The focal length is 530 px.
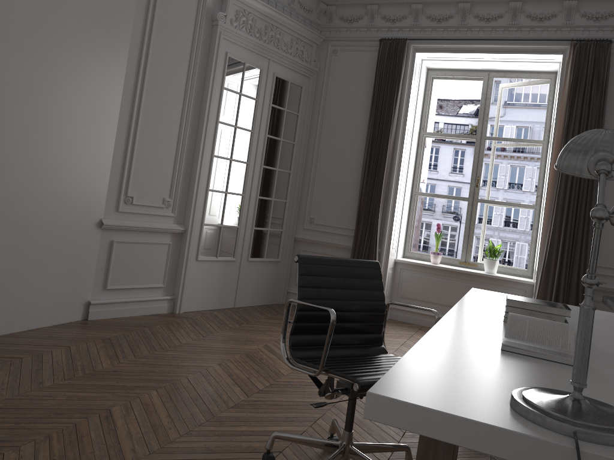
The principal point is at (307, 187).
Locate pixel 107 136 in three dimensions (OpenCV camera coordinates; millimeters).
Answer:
(-1600, -408, 4253)

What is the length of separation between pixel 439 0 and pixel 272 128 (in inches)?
89.3

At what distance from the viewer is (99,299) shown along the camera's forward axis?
4348mm

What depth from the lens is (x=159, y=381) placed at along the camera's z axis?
3.11 m

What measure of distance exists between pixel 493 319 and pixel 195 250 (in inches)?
128

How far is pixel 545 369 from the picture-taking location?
5.20ft

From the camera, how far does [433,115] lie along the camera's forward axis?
919 centimetres

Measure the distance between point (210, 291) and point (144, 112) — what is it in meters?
1.86

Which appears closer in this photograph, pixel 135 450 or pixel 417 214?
pixel 135 450

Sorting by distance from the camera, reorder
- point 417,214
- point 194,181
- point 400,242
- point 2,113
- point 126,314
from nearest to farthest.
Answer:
point 2,113 → point 126,314 → point 194,181 → point 400,242 → point 417,214

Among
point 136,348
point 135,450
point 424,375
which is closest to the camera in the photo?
point 424,375

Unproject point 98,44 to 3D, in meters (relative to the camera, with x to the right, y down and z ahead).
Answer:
(-1.60, -1.09, 4.06)

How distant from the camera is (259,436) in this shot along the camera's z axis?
2575 mm

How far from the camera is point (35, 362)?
124 inches

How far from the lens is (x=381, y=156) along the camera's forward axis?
5835 mm

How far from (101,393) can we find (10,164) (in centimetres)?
165

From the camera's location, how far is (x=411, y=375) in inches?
52.7

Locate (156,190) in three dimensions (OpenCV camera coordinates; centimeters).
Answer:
(-133, 3, 469)

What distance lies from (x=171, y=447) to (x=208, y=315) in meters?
2.65

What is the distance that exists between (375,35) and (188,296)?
3519mm

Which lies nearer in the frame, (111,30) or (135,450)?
(135,450)

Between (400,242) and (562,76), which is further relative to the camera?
(400,242)

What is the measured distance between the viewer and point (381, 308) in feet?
8.21
